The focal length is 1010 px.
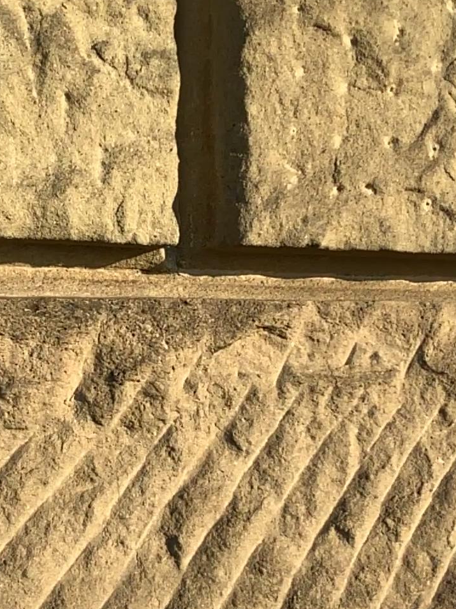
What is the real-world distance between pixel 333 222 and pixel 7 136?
1.41ft

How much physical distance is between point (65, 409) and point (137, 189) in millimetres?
269

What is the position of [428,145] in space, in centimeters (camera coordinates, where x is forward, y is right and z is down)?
(138, 27, -21)

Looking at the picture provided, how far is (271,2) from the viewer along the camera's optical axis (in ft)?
4.12

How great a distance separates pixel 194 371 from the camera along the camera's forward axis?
1.18m

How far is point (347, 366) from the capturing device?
1.30 meters

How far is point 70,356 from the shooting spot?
3.59 feet

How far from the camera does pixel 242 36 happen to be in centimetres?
125

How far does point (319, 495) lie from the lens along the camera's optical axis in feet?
4.15

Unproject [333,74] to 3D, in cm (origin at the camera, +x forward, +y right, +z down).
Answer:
(130, 13, -29)

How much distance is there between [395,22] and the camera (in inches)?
53.3

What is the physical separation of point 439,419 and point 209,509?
36cm

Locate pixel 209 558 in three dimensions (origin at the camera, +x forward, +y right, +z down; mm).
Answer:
(1181, -22, 296)

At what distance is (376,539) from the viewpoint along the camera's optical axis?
1.30m

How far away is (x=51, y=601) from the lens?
1.08 m
